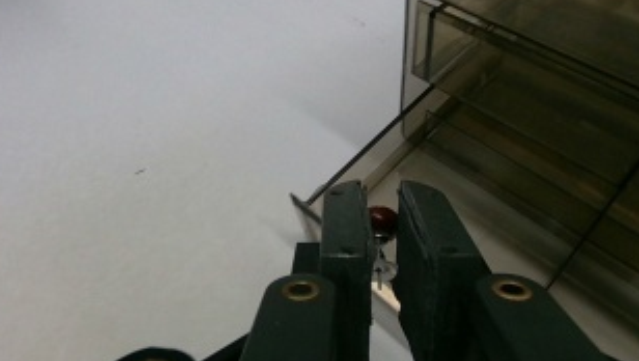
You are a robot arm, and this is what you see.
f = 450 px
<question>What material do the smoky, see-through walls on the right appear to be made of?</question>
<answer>Tinted clear plastic</answer>
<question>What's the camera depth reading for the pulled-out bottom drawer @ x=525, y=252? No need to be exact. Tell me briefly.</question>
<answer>About 16 cm from the camera.</answer>
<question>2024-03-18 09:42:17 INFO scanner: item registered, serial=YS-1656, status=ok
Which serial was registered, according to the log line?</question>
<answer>YS-1656</answer>
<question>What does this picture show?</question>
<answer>A dark two-fingered gripper is around a small item with a dark red, rounded part, next to a see-through, smoky-tinted drawer unit on a white surface.</answer>
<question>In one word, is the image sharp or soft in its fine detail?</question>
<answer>Soft</answer>
